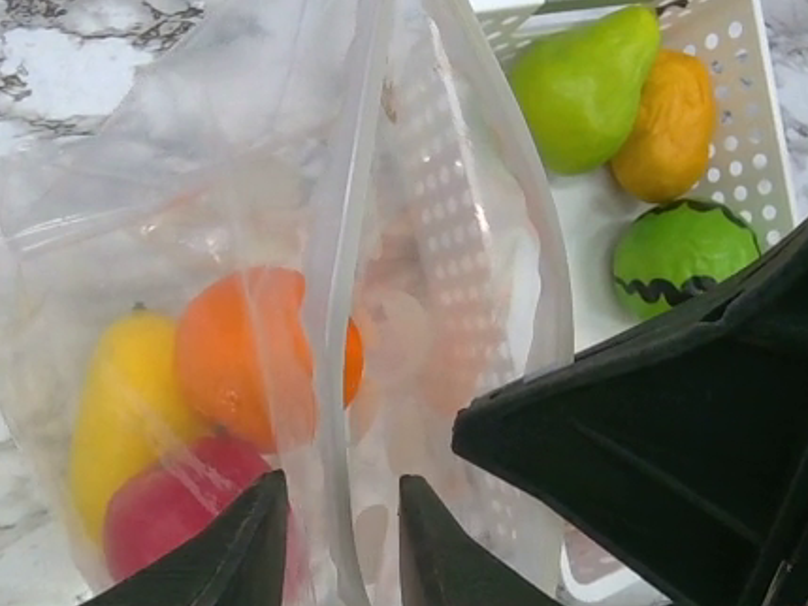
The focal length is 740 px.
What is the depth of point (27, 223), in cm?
33.6
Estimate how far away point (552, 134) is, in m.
0.39
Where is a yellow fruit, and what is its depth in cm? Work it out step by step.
Position in the image: (660, 162)
Opposite edges: (643, 200), (702, 64)
Size in the image = √((702 - 643)² + (200 - 64)²) = 148 px
Physical size ≈ 8.1 cm
Distance = focal length × physical size / size in the image = 740 × 8.1 / 148 = 40.5 cm
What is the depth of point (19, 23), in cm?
33.4
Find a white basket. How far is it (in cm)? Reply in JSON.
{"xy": [711, 6], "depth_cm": 40.8}
